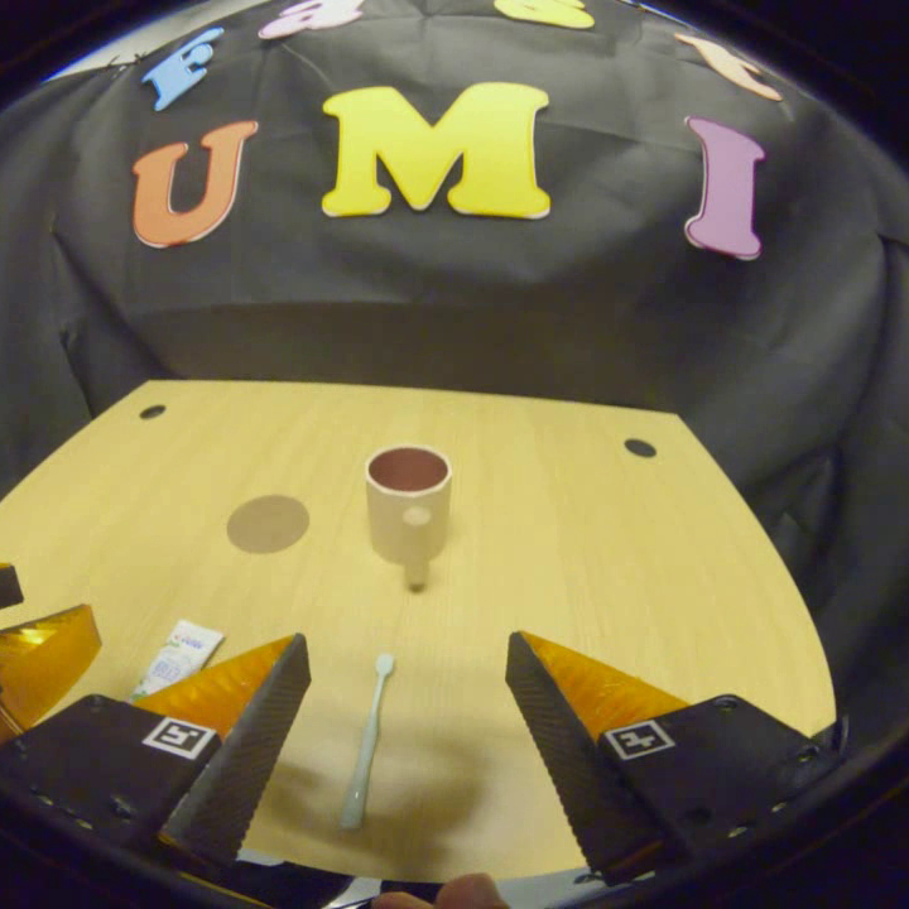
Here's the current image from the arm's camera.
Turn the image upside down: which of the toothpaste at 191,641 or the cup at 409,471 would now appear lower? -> The cup
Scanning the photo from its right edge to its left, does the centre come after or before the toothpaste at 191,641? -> Before
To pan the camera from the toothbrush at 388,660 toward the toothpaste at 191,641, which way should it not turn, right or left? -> Right
